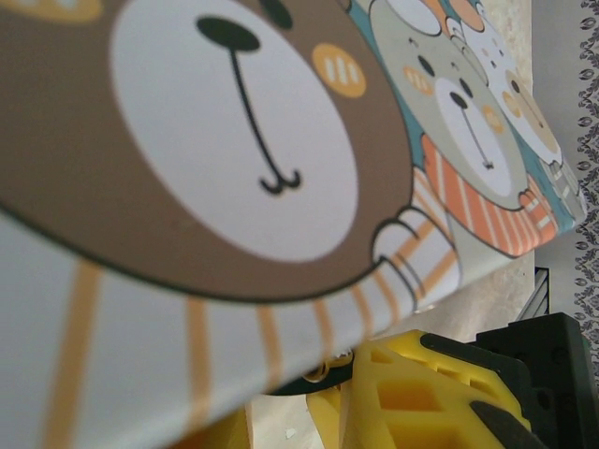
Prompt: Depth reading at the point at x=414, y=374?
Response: 73 mm

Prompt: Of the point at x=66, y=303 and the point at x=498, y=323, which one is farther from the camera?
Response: The point at x=498, y=323

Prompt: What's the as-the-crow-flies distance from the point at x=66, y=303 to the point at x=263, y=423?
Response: 175 mm

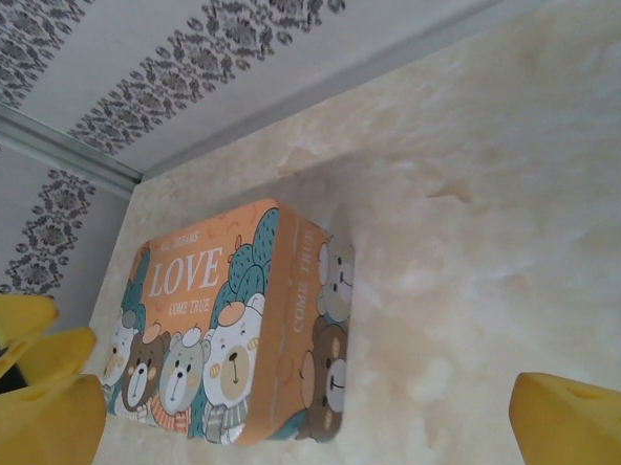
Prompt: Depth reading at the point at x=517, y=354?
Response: 185 mm

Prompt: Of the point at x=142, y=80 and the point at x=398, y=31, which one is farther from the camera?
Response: The point at x=142, y=80

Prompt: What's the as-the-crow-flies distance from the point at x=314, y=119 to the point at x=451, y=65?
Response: 125 mm

